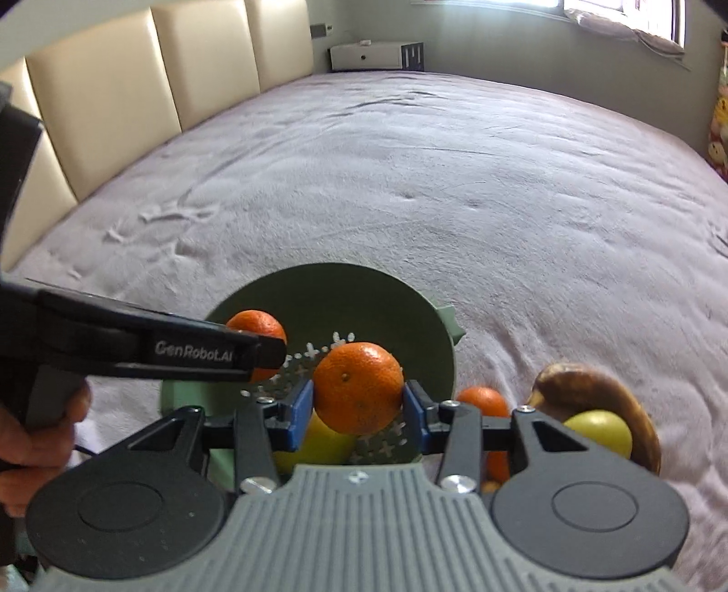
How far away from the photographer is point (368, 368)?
13.6 cm

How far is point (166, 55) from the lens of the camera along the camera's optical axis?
785 mm

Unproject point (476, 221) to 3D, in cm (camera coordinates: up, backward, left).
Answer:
(11.9, -44.5, -16.4)

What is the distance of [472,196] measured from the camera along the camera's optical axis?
19.47 inches

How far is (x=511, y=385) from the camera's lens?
0.276 meters

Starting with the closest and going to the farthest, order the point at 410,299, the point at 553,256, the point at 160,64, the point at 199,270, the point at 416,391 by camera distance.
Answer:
the point at 416,391 → the point at 410,299 → the point at 553,256 → the point at 199,270 → the point at 160,64

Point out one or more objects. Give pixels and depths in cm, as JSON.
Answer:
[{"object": "browned banana", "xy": [587, 387], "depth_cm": 22.8}, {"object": "yellow-green fruit", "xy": [601, 431], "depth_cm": 18.9}]

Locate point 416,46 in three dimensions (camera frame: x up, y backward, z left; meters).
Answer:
(1.613, -1.640, -0.355)

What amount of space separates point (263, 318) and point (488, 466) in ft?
0.587

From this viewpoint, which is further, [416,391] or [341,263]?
[341,263]

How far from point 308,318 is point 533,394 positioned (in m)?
0.209

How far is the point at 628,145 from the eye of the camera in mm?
676

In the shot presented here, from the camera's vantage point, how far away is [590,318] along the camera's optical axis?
1.010 ft

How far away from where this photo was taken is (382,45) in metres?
1.543

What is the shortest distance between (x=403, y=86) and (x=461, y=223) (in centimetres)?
98.4

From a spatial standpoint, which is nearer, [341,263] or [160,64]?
[341,263]

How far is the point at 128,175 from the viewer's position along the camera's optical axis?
799 millimetres

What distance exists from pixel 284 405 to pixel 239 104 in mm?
1476
